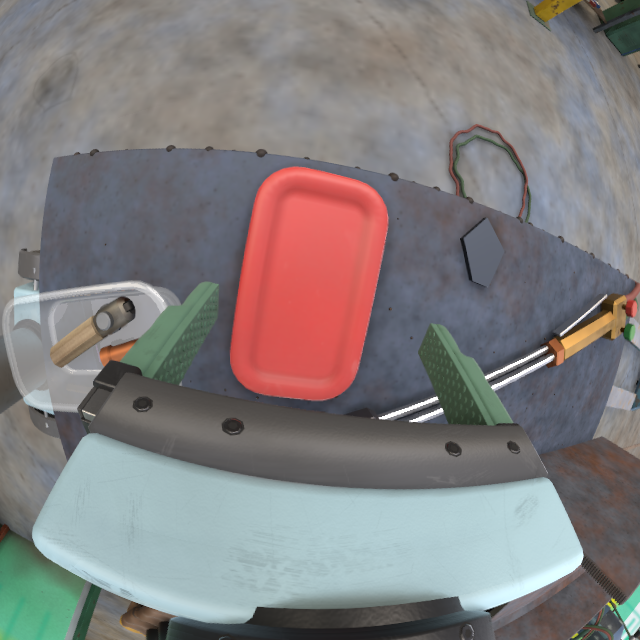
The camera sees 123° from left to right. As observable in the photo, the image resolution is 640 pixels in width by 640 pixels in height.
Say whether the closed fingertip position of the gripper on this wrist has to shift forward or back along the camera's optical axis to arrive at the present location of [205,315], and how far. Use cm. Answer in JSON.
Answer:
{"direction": "back", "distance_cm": 2.7}

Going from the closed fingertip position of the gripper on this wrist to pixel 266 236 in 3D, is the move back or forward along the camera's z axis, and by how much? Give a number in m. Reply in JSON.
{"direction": "forward", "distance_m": 0.043}

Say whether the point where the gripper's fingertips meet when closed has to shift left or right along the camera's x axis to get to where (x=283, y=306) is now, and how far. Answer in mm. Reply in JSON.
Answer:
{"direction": "left", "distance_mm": 28}

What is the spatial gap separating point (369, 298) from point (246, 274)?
8.9 centimetres

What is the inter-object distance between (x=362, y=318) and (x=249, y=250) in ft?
0.309

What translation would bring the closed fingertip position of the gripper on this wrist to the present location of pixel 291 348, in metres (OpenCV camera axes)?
(-0.023, 0.021, 0.065)

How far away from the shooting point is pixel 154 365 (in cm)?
8.3

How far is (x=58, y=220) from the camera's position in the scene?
0.601ft

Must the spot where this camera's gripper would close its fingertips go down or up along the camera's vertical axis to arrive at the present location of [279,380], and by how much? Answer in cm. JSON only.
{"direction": "down", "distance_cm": 4.5}

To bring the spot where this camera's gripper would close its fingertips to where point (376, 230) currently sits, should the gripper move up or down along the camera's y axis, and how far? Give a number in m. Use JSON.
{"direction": "up", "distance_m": 0.065}

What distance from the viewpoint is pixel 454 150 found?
0.967 meters

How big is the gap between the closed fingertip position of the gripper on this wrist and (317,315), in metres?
0.064

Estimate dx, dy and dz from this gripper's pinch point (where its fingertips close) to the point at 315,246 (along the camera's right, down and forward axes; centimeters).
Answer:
(-0.6, -5.2, 5.3)

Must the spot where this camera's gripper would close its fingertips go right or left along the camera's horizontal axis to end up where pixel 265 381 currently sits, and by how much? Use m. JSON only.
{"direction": "left", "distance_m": 0.043}

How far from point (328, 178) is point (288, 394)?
16.1 centimetres

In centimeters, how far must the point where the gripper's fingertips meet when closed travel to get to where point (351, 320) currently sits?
6.9

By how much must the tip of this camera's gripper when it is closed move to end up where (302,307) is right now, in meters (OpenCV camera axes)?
(-0.015, -0.009, 0.061)

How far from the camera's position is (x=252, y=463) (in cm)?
5.0

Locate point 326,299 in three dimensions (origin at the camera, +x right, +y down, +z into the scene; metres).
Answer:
(0.005, -0.015, 0.215)

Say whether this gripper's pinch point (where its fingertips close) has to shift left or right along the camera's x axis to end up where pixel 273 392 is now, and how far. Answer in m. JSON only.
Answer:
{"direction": "left", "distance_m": 0.038}
